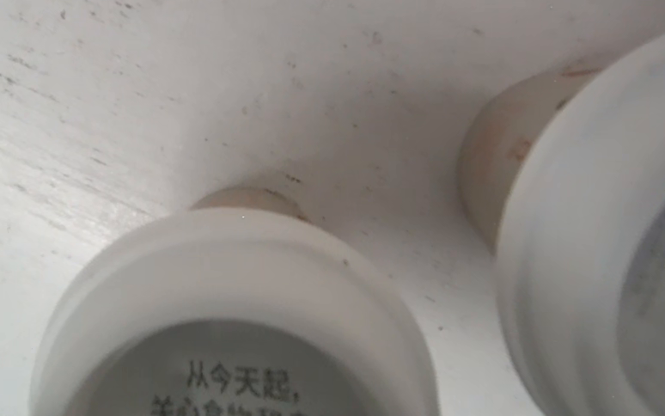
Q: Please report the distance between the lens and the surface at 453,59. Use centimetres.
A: approximately 15.8 cm
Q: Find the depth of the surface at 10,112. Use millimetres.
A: approximately 145 mm
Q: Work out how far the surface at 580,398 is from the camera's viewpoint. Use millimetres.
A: approximately 97 mm
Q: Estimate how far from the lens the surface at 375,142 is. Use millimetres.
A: approximately 161 mm
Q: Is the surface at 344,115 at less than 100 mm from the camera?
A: no
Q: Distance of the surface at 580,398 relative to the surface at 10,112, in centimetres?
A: approximately 14.3 cm
